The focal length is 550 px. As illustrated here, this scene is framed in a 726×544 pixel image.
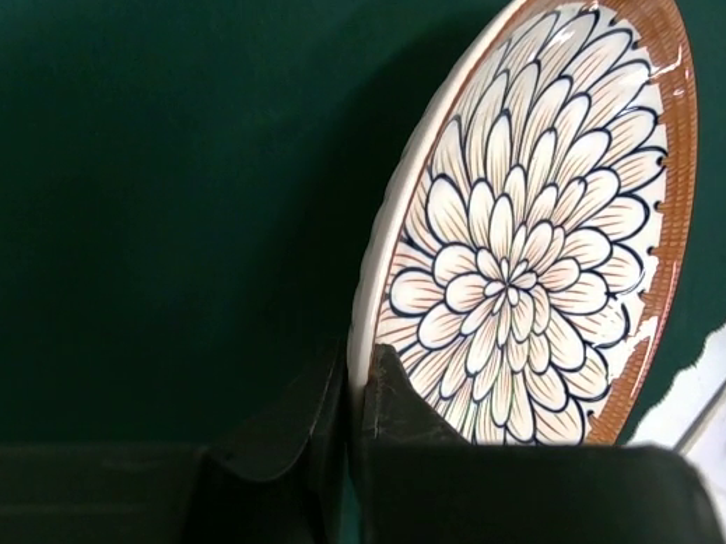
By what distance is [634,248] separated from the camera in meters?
0.24

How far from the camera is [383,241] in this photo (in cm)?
11.6

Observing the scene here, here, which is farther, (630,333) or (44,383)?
(630,333)

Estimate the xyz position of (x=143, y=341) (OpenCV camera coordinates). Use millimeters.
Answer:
(-61, 20, 154)

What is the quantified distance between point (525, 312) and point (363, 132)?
0.10 meters

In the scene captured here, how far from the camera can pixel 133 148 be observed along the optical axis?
139 mm

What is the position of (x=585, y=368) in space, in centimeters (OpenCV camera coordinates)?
(10.0, 4.3, 24.2)

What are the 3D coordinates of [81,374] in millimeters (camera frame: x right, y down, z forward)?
(-75, 27, 147)

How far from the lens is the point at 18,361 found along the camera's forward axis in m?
0.14

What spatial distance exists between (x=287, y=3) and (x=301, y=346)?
0.337 ft

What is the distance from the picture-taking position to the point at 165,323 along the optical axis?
0.16 meters

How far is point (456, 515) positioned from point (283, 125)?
14.3 centimetres

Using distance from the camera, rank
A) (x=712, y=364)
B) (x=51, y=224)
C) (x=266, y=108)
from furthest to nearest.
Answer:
(x=712, y=364) → (x=266, y=108) → (x=51, y=224)

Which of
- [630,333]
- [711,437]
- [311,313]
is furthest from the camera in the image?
[711,437]

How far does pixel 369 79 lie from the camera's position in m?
0.17

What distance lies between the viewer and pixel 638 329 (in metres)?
0.25

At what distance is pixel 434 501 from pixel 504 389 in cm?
20.1

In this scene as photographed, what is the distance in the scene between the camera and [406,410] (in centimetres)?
9.3

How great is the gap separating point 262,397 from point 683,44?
19.1 centimetres

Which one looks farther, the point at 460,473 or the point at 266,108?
the point at 266,108

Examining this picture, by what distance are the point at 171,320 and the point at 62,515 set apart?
131 mm

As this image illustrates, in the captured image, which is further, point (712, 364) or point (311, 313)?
point (712, 364)

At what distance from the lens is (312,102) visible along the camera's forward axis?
16.2 cm
